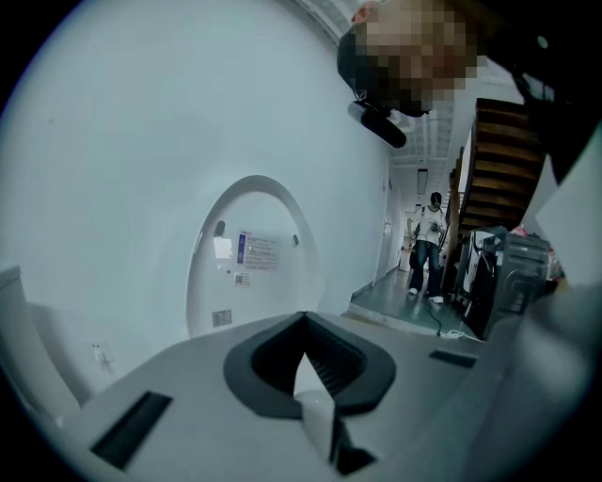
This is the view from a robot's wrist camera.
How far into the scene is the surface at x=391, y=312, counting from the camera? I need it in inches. The depth is 44.4 inches.
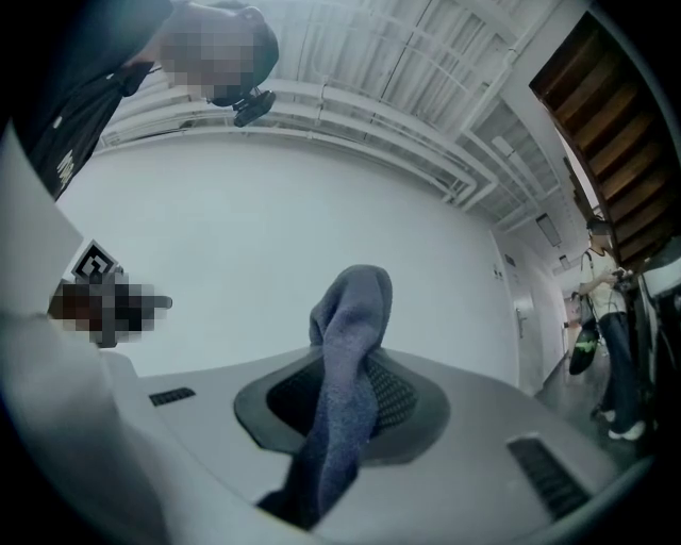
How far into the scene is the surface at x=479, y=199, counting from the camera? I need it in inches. The depth is 50.5 inches.
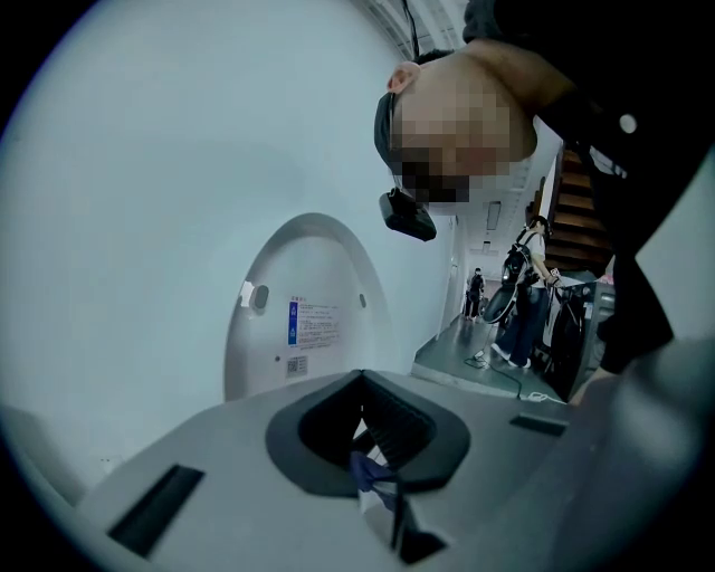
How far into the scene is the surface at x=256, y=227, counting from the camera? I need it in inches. The depth is 10.0 inches.
